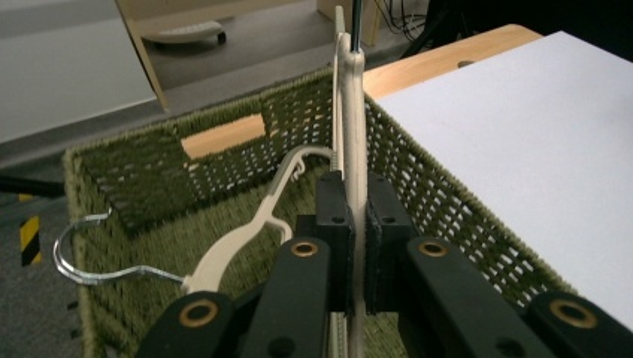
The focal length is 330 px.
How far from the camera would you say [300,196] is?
372 millimetres

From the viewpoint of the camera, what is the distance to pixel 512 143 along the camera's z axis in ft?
1.477

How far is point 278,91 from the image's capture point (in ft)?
1.036

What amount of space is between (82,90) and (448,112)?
4.238 ft

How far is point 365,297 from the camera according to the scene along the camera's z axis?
0.088 meters

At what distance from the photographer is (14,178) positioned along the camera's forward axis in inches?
39.68

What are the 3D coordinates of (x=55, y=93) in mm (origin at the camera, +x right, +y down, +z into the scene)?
(-930, -307, 1145)

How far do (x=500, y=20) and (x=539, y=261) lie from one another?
4.869ft

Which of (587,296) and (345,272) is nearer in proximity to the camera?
(345,272)

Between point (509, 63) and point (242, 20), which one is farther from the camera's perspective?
point (242, 20)

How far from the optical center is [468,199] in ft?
0.774

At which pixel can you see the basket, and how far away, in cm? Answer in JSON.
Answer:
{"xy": [450, 202], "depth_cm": 25.4}

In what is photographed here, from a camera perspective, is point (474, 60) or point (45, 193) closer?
point (474, 60)

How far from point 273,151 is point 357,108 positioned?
0.290 m

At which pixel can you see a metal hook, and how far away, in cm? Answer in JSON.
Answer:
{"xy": [87, 278], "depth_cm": 19.1}

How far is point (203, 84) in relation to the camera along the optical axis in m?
1.555

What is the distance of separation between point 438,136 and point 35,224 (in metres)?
1.282

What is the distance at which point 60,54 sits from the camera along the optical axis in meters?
1.073

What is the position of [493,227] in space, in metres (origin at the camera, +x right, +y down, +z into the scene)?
(0.122, 0.033, 0.223)
